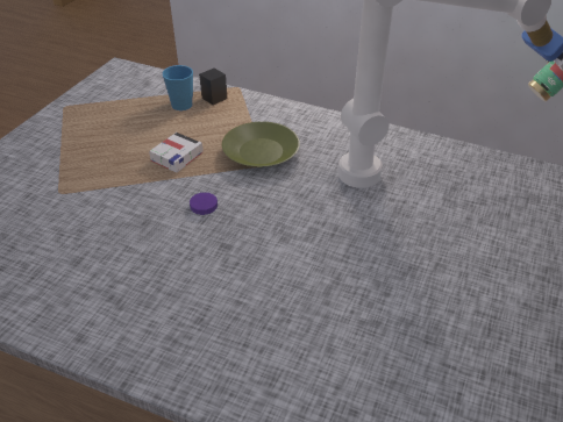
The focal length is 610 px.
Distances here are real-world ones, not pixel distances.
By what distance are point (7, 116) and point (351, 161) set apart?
6.175 feet

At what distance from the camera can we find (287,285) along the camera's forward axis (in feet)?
3.435

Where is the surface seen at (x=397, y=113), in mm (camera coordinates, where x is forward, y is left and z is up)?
(1741, -330, 279)

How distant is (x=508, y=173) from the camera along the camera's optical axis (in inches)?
50.09

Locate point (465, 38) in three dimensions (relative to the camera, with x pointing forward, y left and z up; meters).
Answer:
(1.523, -0.463, 0.433)

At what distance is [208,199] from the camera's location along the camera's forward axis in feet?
3.933

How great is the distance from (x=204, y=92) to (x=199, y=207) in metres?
0.405

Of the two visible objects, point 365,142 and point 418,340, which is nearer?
point 418,340

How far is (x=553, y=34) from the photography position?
1.193 meters

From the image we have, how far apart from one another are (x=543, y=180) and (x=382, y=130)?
37.7cm

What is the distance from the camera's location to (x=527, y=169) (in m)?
1.284

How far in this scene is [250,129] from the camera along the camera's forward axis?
4.492 ft

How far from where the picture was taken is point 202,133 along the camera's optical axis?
1.388 metres

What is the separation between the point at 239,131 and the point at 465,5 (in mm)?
546

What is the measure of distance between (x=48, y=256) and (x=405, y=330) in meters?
0.632

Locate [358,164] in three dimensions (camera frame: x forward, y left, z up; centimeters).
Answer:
(122.0, -15.4, 9.3)

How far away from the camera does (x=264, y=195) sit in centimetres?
122.5

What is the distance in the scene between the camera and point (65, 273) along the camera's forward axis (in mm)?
1074

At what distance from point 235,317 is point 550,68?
874mm
